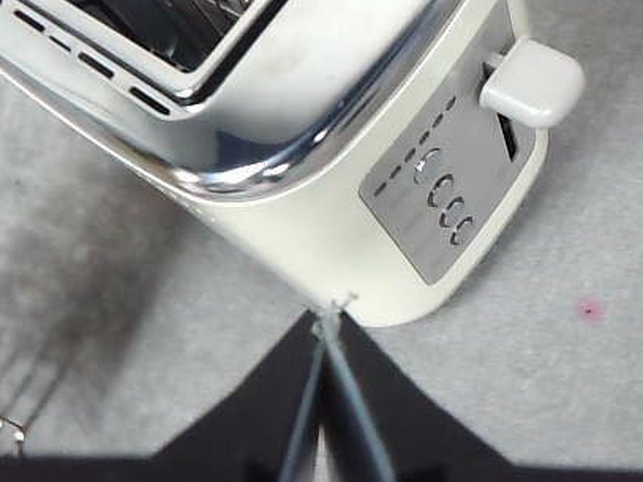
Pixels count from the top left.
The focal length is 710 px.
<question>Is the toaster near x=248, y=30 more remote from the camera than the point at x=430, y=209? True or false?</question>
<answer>false</answer>
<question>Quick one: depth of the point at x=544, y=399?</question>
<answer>0.328 metres</answer>
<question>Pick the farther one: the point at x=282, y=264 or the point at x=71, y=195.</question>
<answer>the point at x=71, y=195</answer>
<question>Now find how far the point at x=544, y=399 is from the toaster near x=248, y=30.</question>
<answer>0.214 metres</answer>
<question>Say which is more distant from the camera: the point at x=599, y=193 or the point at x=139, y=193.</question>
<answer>the point at x=139, y=193</answer>
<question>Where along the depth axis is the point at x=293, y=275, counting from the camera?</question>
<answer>0.275 metres</answer>
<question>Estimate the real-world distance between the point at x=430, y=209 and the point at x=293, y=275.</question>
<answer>0.058 metres</answer>
